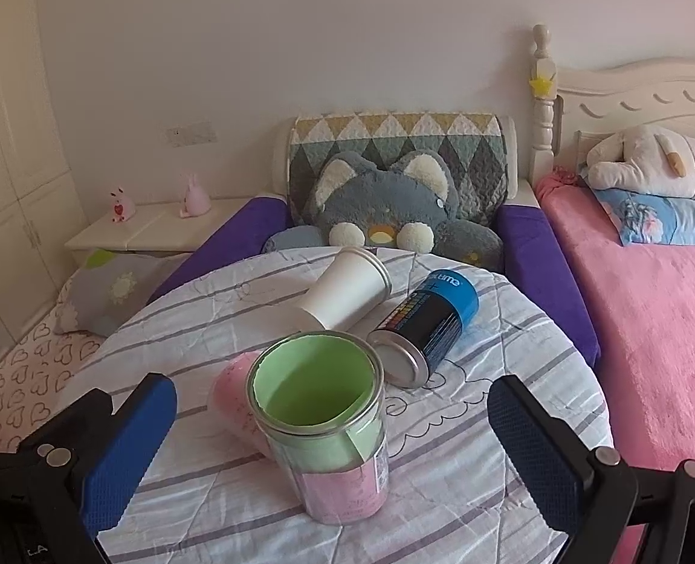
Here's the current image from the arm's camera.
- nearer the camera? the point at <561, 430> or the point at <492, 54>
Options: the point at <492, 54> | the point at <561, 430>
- the point at <561, 430>
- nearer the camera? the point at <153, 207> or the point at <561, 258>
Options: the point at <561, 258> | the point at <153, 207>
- the point at <561, 258>
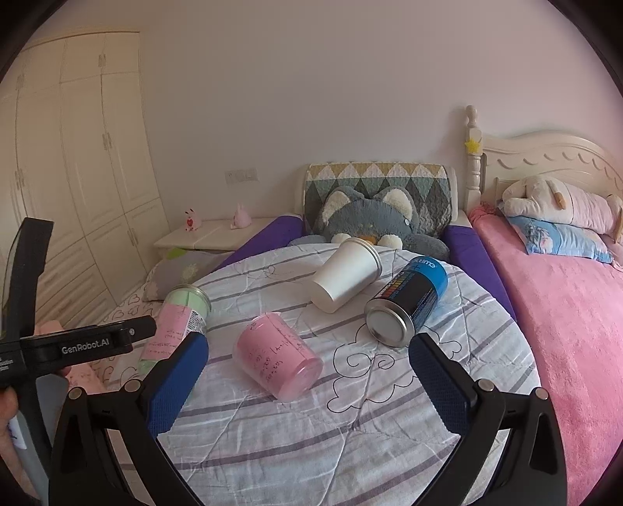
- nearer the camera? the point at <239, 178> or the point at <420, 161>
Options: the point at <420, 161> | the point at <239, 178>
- the point at <420, 161>
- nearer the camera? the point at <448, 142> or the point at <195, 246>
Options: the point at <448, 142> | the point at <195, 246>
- the point at <448, 142>
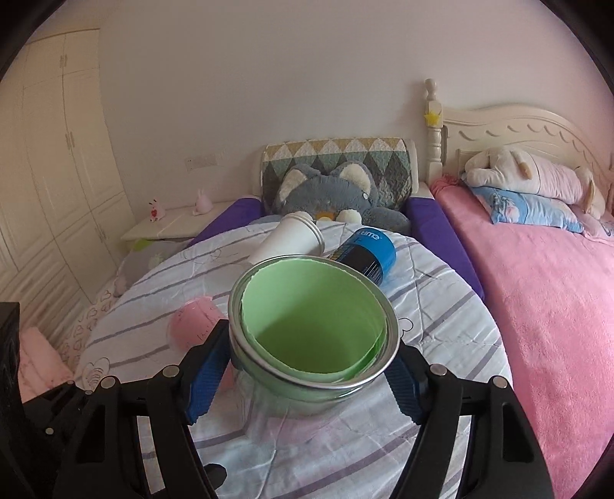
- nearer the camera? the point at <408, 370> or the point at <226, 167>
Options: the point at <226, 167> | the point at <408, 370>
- the point at <408, 370>
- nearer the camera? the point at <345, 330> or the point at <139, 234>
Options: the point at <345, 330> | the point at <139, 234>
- the point at <345, 330>
